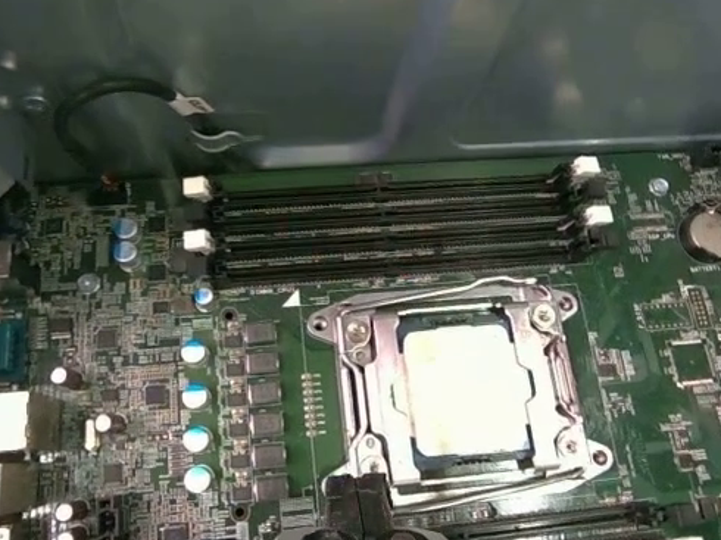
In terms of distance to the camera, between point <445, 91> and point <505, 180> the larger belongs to point <505, 180>.
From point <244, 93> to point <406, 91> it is 5.3 centimetres.
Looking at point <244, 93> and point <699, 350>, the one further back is point <699, 350>.
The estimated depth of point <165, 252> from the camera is 21.3 centimetres.
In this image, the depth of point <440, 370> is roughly 20.6 centimetres.
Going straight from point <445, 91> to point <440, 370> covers 9.5 centimetres.
